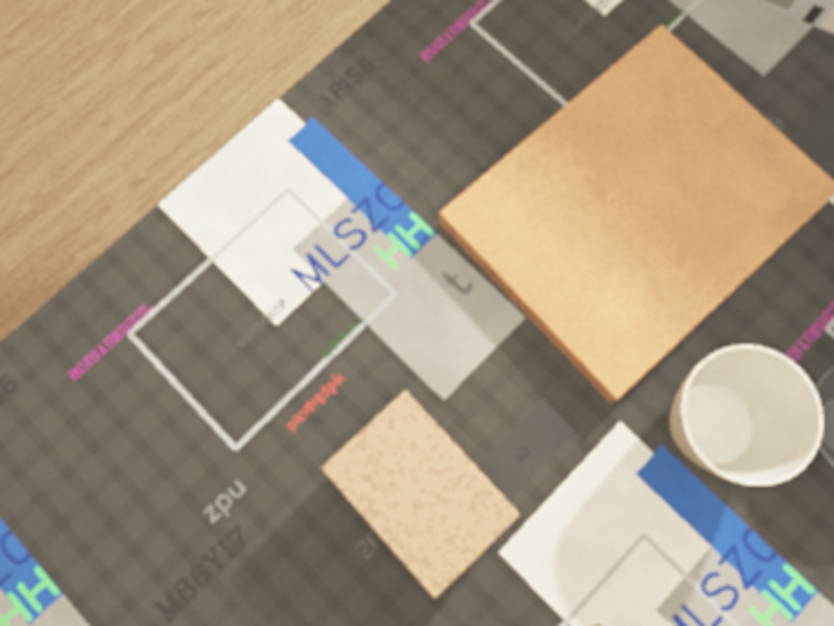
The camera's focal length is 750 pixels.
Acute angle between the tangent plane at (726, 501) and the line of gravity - 90°
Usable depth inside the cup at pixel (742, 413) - 71 millimeters
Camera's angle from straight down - 13°
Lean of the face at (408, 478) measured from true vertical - 90°
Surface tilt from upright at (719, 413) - 90°
